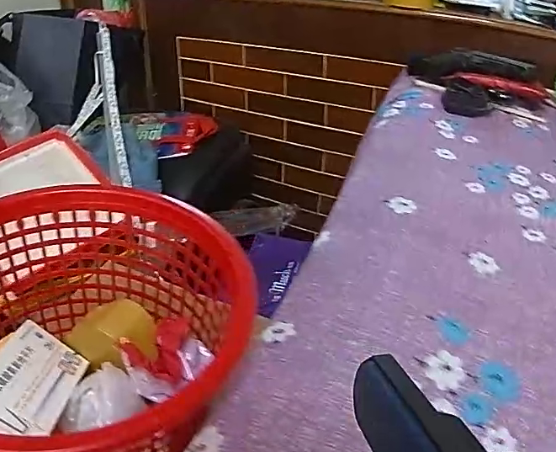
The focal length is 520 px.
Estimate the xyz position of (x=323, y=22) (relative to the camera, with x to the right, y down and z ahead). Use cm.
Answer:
(10.7, -40.2, 98.6)

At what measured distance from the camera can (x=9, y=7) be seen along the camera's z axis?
1316 millimetres

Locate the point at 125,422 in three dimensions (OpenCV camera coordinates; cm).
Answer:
(-5.5, 7.6, 18.2)

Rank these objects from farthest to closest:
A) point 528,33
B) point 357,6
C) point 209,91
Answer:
1. point 209,91
2. point 357,6
3. point 528,33

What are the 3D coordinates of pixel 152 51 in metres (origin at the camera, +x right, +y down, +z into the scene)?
(-0.303, -0.441, 1.227)

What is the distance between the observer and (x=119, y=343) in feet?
0.912

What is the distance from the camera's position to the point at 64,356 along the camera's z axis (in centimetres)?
29.6

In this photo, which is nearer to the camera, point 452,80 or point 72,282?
point 72,282

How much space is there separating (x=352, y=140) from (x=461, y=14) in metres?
0.349

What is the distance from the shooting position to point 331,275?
1.069ft

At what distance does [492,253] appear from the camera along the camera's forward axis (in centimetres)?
35.7

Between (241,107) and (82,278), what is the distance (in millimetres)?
891

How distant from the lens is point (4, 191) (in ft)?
2.529

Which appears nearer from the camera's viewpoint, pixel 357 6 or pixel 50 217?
pixel 50 217

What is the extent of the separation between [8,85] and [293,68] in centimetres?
59.7

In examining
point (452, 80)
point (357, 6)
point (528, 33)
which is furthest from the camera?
point (357, 6)

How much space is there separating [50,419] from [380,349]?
0.176m

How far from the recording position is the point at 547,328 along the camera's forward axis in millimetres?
289

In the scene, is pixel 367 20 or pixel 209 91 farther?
pixel 209 91

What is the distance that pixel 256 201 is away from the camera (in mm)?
1236

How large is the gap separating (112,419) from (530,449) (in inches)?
8.54

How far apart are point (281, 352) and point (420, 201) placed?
205 mm

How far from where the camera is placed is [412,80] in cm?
70.6
